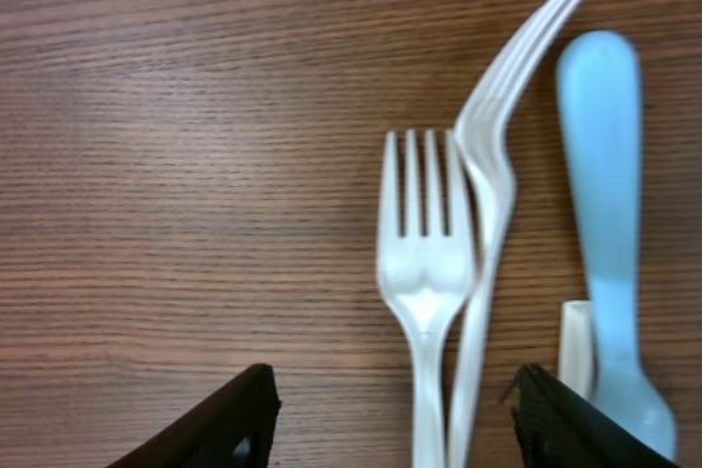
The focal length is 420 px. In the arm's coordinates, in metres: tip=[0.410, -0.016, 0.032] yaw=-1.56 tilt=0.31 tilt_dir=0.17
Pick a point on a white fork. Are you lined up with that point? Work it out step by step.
White fork: pixel (423, 260)
Spot straight below the gripper: (402, 327)
Gap right in the image ≈ 0.006 m
Gap up in the image ≈ 0.022 m
Image right, in the arm's axes = (cos(yaw), sin(yaw)) = (cos(-1.56), sin(-1.56)) = (0.011, -1.000)
Image up, in the arm's axes = (-sin(yaw), cos(yaw)) = (1.000, 0.011)
Move = gap right × image right + gap up × image up = 0.006 × (0.011, -1.000) + 0.022 × (1.000, 0.011) = (0.022, -0.006) m
Goal = tip + move = (0.410, -0.016) + (0.022, -0.006) = (0.432, -0.022) m
Distance to move = √(0.022² + (-0.006)²) = 0.023 m
Lined up (within 0.02 m)? 0.023 ≥ 0.02, so no
